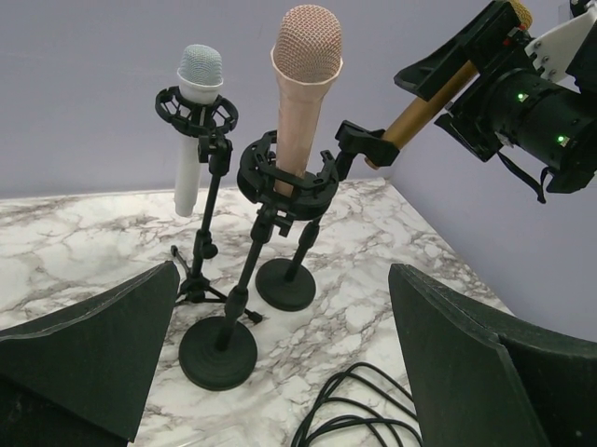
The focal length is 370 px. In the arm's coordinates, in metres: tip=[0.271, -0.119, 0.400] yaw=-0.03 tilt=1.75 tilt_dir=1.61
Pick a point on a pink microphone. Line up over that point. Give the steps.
Pink microphone: pixel (303, 84)
Spot straight below the gripper: below the picture
Error right in the picture ≈ -0.001 m
Error up in the picture ≈ 0.147 m
Picture right, in the arm's axes = (cos(yaw), sin(yaw)) = (cos(-0.03), sin(-0.03)) = (1.000, -0.030)
Picture up, in the arm's axes = (-sin(yaw), cos(yaw)) = (0.030, 1.000)
Move = error right × picture right + error up × picture up = -0.001 × (1.000, -0.030) + 0.147 × (0.030, 1.000) = (0.003, 0.147) m
New position = tip + move = (0.271, -0.119) + (0.003, 0.147) = (0.274, 0.028) m
Length of the move = √(0.003² + 0.147²) = 0.147 m
Already lined up (within 0.02 m)? 0.147 ≥ 0.02, so no
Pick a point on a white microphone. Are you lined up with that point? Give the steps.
White microphone: pixel (199, 79)
Spot straight below the gripper: below the picture
Error right in the picture ≈ -0.093 m
Error up in the picture ≈ 0.296 m
Picture right, in the arm's axes = (cos(yaw), sin(yaw)) = (cos(-0.03), sin(-0.03)) = (1.000, -0.030)
Picture up, in the arm's axes = (-sin(yaw), cos(yaw)) = (0.030, 1.000)
Move = error right × picture right + error up × picture up = -0.093 × (1.000, -0.030) + 0.296 × (0.030, 1.000) = (-0.084, 0.299) m
New position = tip + move = (0.271, -0.119) + (-0.084, 0.299) = (0.187, 0.180) m
Length of the move = √((-0.084)² + 0.299²) = 0.311 m
Lined up (within 0.02 m)? 0.311 ≥ 0.02, so no
